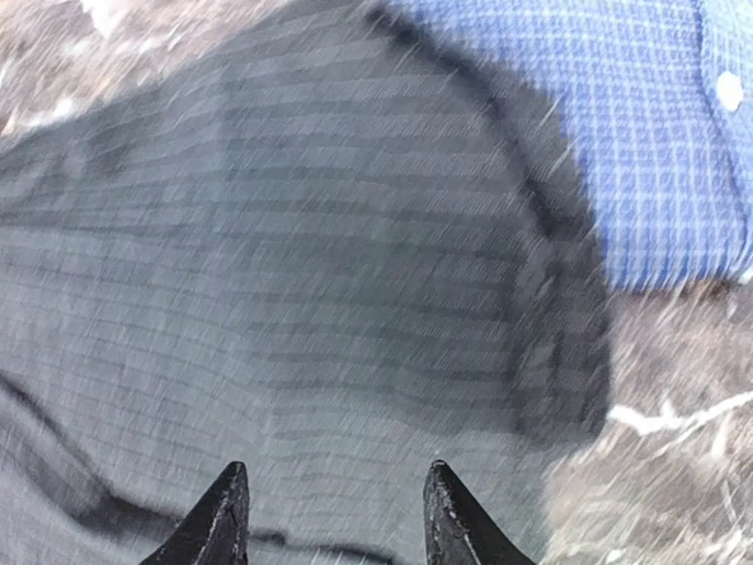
For a straight-on approach to the cloth at column 635, row 41, shift the end effector 18.8 cm to the right and 12.4 cm up.
